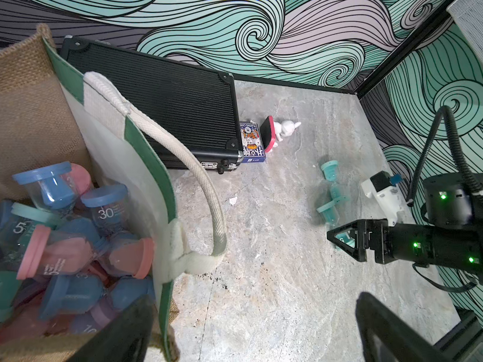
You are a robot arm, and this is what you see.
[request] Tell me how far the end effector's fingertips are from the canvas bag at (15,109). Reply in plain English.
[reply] From the fingertips, the distance to the canvas bag at (15,109) comes to 0.229m.
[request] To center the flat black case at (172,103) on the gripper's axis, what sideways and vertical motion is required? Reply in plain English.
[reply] To line the gripper up with the flat black case at (172,103) in its own frame, it should move 0.149m to the left and 0.045m up.
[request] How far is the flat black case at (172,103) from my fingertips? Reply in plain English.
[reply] The gap between the jaw tips and the flat black case at (172,103) is about 0.365m.
